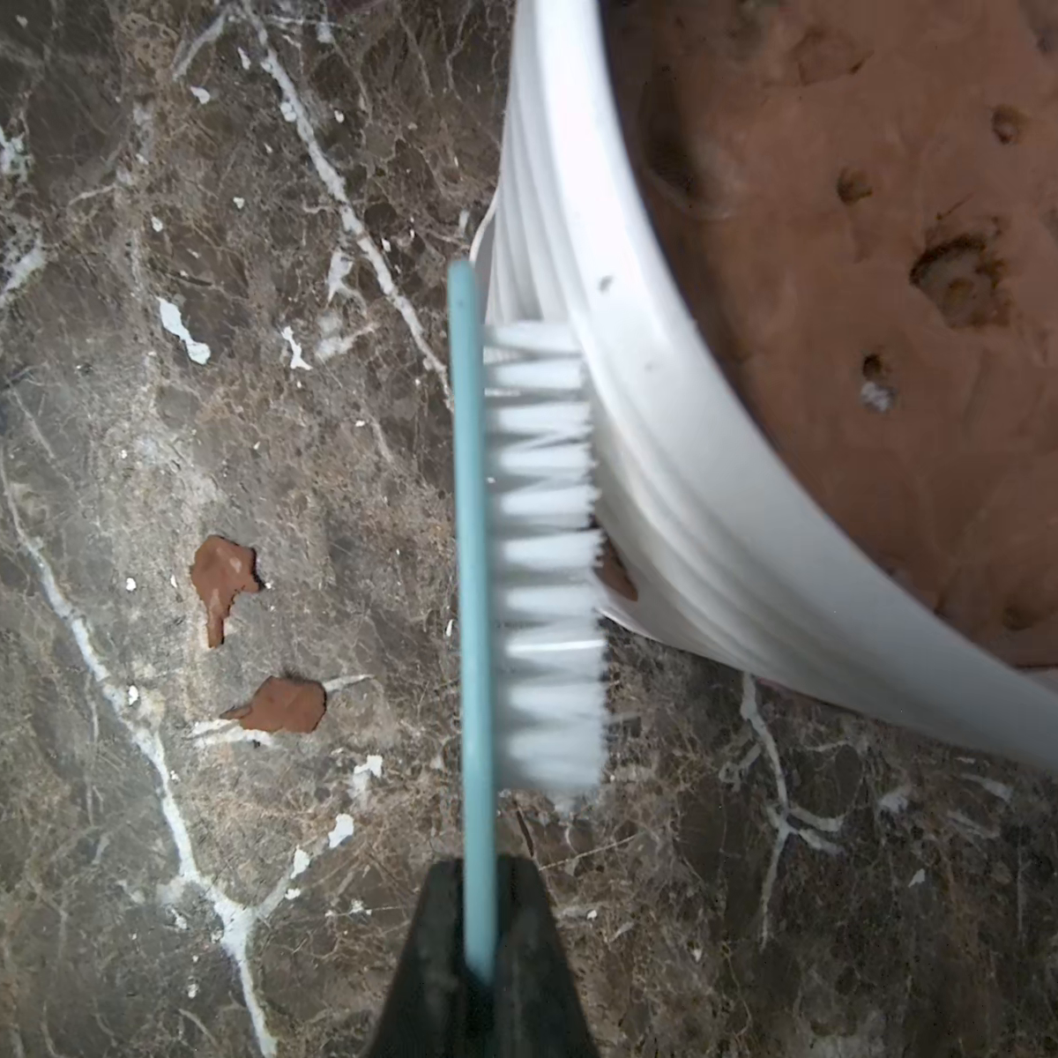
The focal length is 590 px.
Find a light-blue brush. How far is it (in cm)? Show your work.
Position in the image: (532, 570)
Opposite edges: (458, 624), (596, 621)
Size in the image = sqrt((596 - 458)^2 + (624 - 621)^2) = 138 px
True size ≈ 1.9 cm
Distance from the camera = focal length * true size / size in the image = 590 * 1.9 / 138 = 8.1 cm
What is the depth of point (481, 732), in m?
0.07
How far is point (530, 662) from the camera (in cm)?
7.8
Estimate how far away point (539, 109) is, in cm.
6.9
